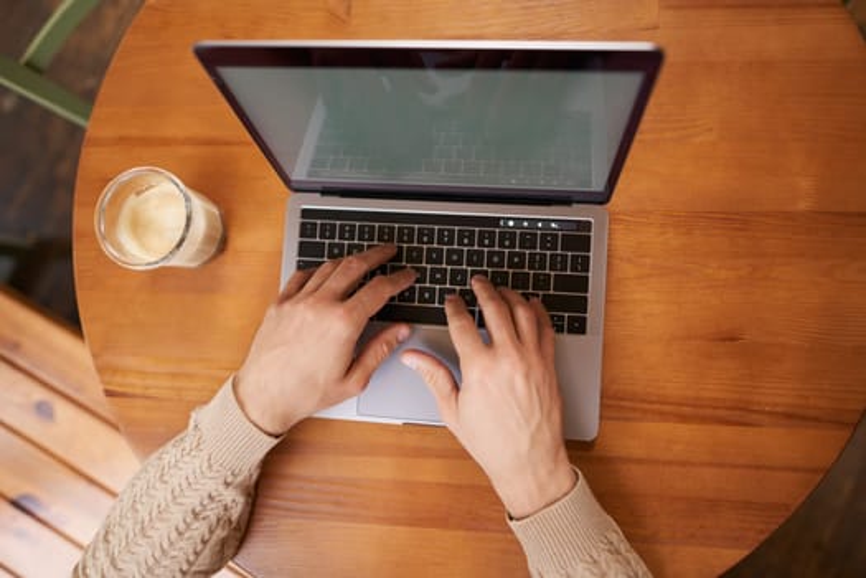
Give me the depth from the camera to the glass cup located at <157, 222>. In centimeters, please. 71.0 centimeters.
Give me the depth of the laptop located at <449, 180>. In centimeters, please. 66.3 centimeters.
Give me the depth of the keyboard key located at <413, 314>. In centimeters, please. 68.2 centimeters.
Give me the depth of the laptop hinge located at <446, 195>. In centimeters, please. 68.4 centimeters.
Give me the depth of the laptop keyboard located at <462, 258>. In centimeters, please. 68.2 centimeters.
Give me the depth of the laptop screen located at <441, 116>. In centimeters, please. 57.1 centimeters.
